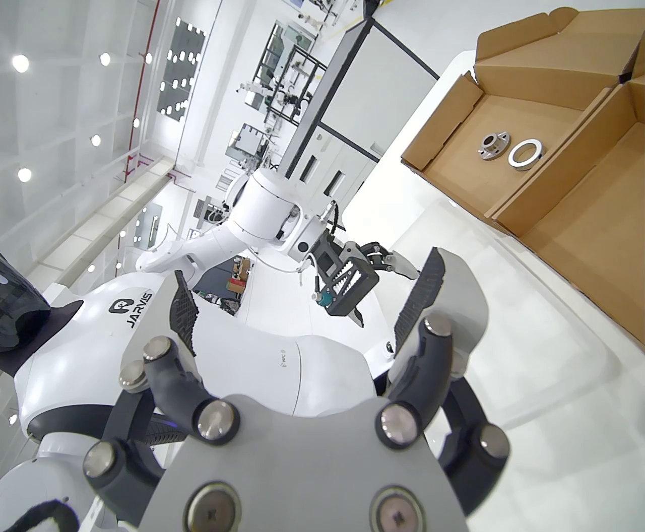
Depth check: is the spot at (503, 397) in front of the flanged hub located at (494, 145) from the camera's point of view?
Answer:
Yes
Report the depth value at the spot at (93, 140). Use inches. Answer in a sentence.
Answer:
Measured from the camera, the spot at (93, 140) is 177.5 inches away.
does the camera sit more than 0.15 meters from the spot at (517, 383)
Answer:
Yes
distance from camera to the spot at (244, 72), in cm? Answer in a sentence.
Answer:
From the lens, the spot at (244, 72) is about 500.8 centimeters away.
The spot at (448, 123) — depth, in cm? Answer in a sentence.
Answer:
The distance from the camera to the spot at (448, 123) is 52.8 centimeters.
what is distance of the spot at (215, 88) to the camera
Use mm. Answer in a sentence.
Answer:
Seen from the camera, the spot at (215, 88) lies at a depth of 5183 millimeters.
